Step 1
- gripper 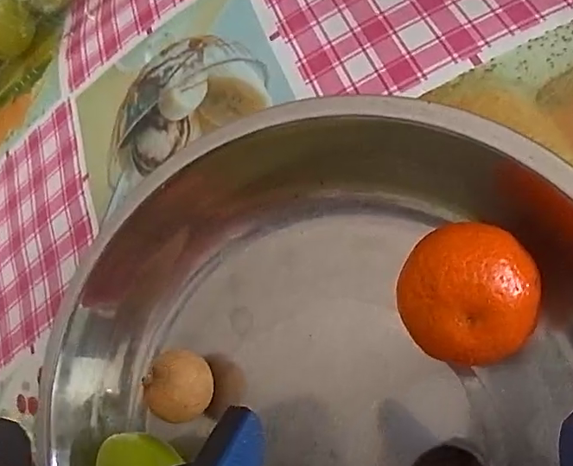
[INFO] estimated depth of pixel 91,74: 286 mm.
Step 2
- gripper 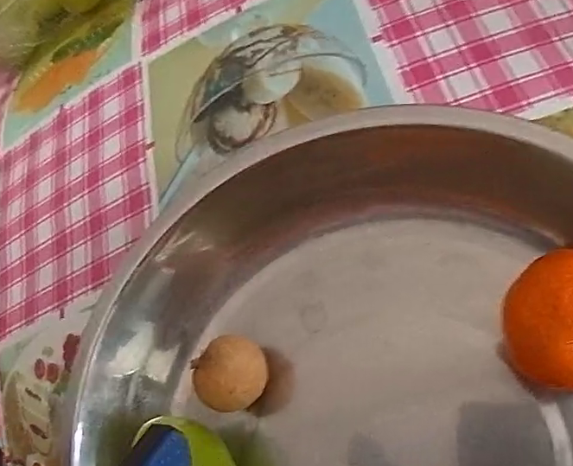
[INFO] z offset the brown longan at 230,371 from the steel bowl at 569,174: 32 mm.
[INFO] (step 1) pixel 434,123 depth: 147 mm.
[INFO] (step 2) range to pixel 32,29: 329 mm.
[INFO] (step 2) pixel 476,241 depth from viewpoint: 170 mm.
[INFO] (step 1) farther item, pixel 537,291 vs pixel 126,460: Pixel 126,460.
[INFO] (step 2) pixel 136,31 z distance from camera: 298 mm.
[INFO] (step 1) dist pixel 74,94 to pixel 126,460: 209 mm.
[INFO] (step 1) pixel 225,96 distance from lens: 233 mm.
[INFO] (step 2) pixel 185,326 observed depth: 200 mm.
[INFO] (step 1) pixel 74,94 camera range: 289 mm.
